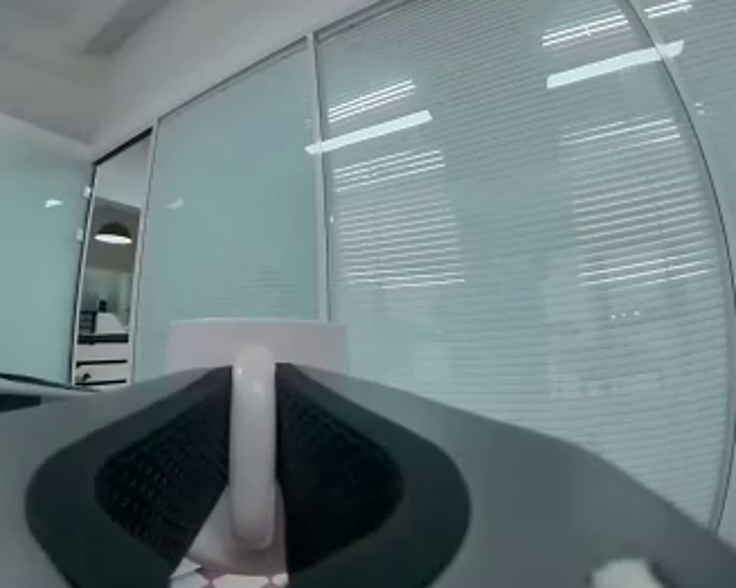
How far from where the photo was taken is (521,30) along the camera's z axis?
93.8cm

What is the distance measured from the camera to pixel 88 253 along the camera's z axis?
2.212 m

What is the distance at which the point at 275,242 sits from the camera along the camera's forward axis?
137.2 cm

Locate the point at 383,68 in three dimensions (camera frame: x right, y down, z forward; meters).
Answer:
(0.105, -0.860, 1.164)

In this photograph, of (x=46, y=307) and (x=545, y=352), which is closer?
(x=545, y=352)

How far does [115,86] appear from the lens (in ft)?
6.572

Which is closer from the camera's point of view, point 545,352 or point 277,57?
point 545,352

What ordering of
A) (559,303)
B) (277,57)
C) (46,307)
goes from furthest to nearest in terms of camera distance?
(46,307), (277,57), (559,303)

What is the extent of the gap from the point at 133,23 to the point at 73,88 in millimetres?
844

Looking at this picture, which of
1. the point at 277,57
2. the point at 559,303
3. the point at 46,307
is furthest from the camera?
the point at 46,307

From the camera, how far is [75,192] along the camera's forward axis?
205.3 cm

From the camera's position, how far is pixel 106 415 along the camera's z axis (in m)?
0.061

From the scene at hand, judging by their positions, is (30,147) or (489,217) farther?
(30,147)

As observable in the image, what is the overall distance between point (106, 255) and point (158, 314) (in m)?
1.263

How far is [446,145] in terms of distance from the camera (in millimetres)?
1080

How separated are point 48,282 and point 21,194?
2.451ft

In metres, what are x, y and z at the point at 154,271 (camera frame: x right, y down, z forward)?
(-1.189, -0.080, 1.676)

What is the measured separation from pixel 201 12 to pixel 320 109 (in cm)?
143.9

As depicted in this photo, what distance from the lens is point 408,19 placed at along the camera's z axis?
1.107 meters

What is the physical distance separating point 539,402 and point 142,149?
8.694ft

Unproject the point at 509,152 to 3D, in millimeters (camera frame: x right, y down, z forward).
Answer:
(453, -407, 997)

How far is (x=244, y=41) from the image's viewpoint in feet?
4.687

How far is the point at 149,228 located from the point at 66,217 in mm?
1188
